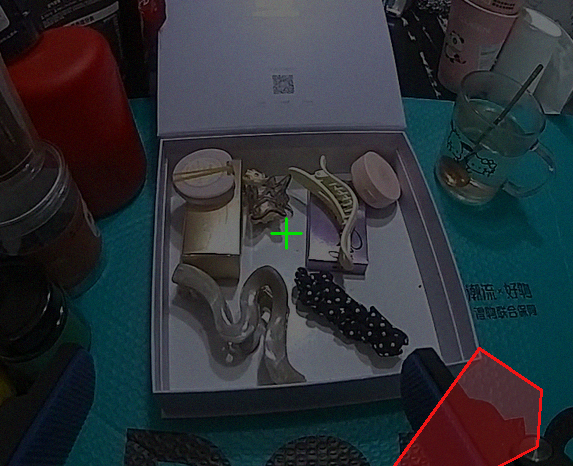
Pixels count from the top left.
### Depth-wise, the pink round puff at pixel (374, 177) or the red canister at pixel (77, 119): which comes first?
The red canister.

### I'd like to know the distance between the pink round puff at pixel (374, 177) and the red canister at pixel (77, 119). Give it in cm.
24.8 cm.

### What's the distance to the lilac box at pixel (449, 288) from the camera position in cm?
35.2 cm.

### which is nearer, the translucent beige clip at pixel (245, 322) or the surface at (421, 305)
The translucent beige clip at pixel (245, 322).

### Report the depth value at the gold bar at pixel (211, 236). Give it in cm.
36.0 cm.

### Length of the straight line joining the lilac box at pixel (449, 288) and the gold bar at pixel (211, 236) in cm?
18.7 cm.

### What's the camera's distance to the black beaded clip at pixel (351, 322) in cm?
35.1 cm.

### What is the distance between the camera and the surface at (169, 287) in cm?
37.2 cm.

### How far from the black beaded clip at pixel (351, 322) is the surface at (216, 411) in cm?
11.8 cm.

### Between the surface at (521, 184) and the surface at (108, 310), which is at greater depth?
The surface at (521, 184).

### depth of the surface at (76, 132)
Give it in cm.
32.9 cm.

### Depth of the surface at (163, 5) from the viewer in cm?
39.2 cm.

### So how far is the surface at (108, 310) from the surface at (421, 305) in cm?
25.5 cm.

